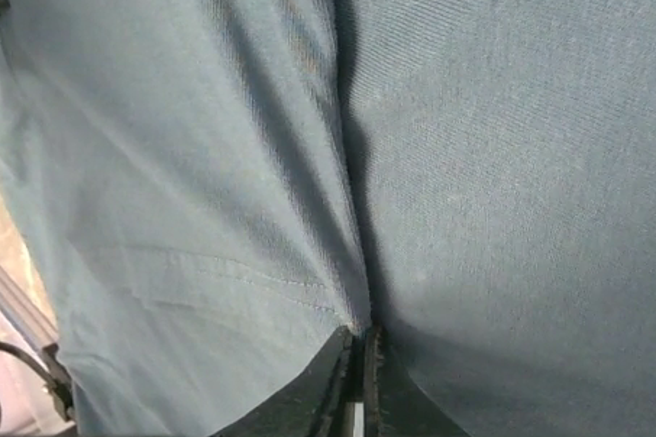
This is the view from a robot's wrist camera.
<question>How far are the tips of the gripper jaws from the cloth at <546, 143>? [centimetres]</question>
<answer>7.5 cm</answer>
